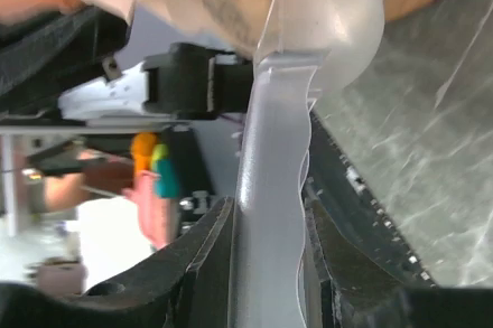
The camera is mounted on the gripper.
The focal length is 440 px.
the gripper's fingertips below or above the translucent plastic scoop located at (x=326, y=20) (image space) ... Below.
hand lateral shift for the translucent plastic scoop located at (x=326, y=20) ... Right: 2.0 centimetres.
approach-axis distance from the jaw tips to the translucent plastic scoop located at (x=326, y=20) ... 6.1 centimetres.
